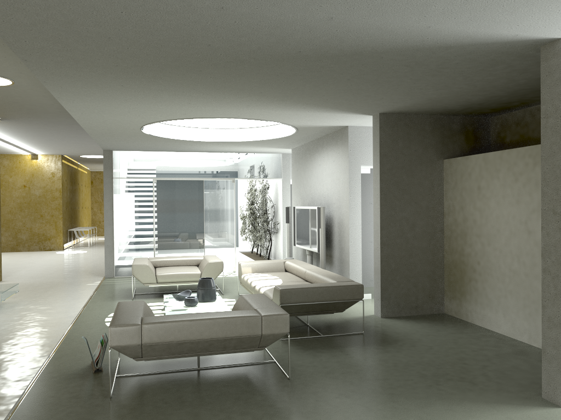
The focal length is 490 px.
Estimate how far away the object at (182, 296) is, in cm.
667.1
